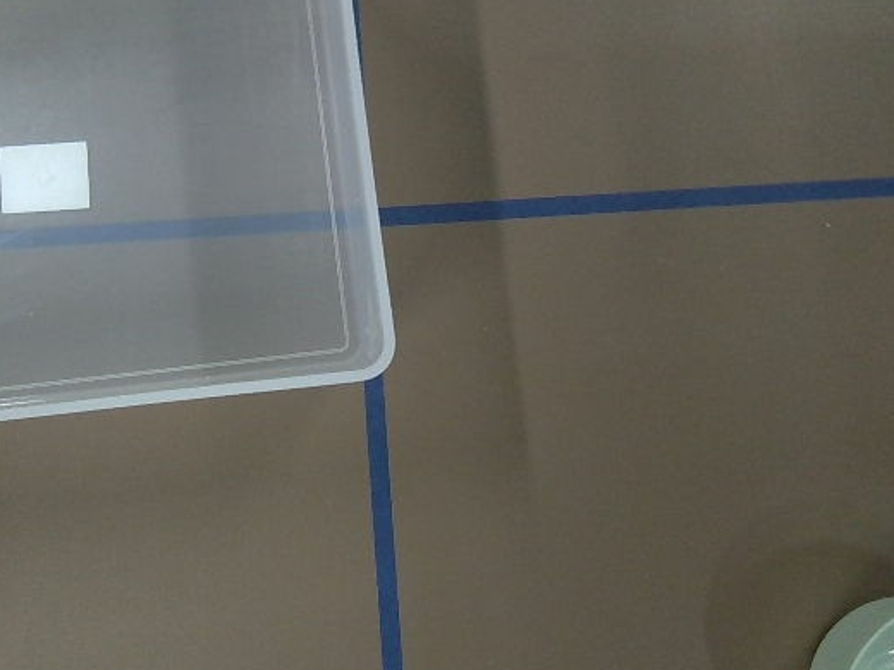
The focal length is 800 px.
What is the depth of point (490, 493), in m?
0.404
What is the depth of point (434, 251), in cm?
41.2
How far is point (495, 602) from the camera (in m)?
0.401
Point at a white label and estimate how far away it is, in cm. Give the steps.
Location: (45, 176)
Edges: (0, 180), (88, 175)
Size in pixels = √((88 − 0)² + (180 − 175)²) = 88 px
Physical size ≈ 4.5 cm
Depth = focal length × physical size / size in pixels = 800 × 4.5 / 88 = 40.9 cm
